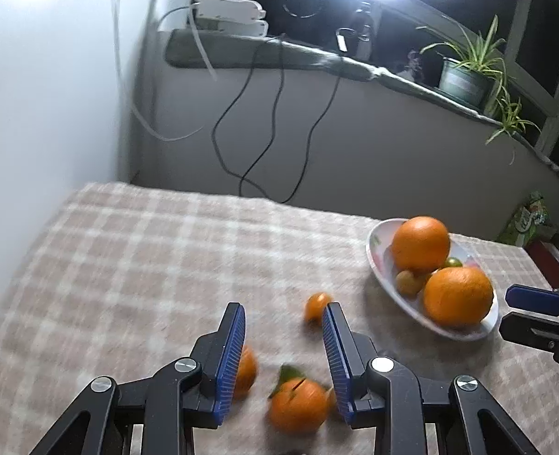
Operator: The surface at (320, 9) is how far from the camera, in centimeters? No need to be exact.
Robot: 103 centimeters from the camera.
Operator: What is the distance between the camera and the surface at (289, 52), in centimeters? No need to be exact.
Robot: 48 centimeters from the camera.
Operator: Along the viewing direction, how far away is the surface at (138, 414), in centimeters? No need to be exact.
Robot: The depth is 6 centimeters.
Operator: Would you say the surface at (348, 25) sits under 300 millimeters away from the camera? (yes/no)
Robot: No
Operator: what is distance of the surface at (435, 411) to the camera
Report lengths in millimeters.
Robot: Close to 59 millimeters.
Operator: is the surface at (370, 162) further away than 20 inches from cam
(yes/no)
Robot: Yes
